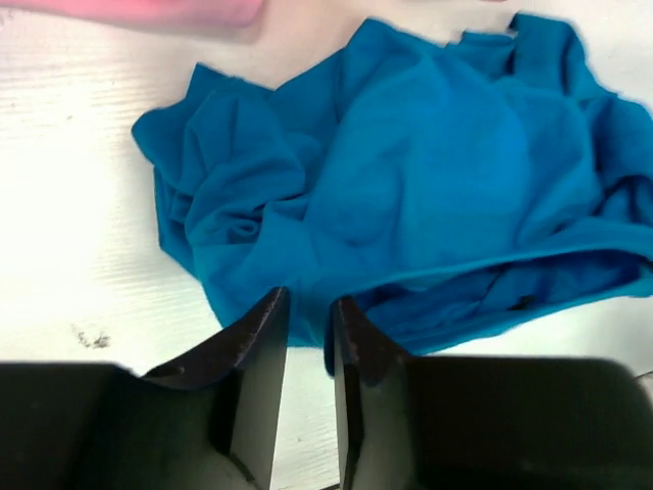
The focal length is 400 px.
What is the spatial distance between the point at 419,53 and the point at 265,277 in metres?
0.153

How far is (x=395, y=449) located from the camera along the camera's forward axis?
0.046 metres

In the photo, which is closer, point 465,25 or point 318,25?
point 318,25

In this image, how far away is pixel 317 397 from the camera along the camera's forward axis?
10.86 inches

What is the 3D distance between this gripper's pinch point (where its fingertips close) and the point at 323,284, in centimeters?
3.6

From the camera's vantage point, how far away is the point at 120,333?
238 millimetres

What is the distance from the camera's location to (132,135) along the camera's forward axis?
0.214m

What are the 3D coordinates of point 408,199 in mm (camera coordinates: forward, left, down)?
(226, -49, -29)

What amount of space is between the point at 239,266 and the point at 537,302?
18.1cm

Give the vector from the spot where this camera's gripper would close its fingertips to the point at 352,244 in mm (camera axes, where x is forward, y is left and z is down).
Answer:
(66, -22, -21)

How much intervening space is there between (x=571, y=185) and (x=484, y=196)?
0.056 metres

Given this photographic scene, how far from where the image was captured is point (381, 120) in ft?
0.722

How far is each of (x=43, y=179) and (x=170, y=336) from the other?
0.378ft

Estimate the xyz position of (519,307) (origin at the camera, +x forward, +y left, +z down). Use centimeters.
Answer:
(24.4, -12.1, 3.5)

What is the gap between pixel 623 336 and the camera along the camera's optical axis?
0.358m

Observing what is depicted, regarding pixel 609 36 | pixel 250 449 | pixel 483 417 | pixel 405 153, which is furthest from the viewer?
pixel 609 36

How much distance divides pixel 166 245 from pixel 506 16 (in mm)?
300

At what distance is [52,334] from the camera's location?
8.95 inches

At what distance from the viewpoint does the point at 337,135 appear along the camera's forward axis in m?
0.211

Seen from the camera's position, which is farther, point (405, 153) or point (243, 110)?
point (405, 153)

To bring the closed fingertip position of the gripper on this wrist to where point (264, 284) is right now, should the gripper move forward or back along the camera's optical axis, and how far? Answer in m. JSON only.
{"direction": "forward", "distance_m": 0.041}

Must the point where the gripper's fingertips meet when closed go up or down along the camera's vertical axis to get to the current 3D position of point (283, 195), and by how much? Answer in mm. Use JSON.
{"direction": "up", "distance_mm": 45}

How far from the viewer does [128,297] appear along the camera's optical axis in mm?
238

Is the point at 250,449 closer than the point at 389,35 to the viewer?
Yes

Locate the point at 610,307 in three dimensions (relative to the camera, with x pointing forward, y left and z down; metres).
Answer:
(0.351, -0.257, 0.050)

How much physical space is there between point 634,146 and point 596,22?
6.36 inches

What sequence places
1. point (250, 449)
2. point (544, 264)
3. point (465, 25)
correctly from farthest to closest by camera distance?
point (465, 25) > point (544, 264) > point (250, 449)
